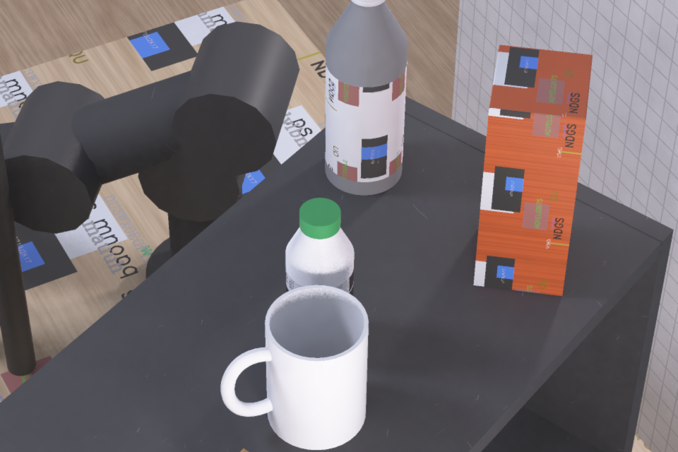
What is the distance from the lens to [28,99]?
1.751m

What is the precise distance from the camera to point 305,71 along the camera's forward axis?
2.157m

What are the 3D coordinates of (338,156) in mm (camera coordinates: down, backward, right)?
(-57, -1548, 0)

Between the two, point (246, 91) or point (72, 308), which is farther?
point (72, 308)

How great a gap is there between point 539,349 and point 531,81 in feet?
0.692

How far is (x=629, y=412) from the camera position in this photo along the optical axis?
1.683 m

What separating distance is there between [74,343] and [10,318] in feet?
1.106

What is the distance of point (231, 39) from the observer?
5.591 ft

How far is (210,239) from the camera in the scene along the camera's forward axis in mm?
1528

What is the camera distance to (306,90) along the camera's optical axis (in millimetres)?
2133

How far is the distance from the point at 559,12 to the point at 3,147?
30.93 inches

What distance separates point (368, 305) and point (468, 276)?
0.285 feet

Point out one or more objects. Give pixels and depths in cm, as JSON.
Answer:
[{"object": "box", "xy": [531, 168], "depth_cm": 139.7}]

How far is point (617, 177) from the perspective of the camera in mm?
2230

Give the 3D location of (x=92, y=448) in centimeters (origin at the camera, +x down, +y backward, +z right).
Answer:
(16.3, -137.2, -18.1)

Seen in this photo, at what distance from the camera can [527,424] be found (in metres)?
1.762

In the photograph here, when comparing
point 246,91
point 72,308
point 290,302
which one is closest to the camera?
point 290,302

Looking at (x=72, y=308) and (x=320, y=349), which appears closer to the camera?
(x=320, y=349)
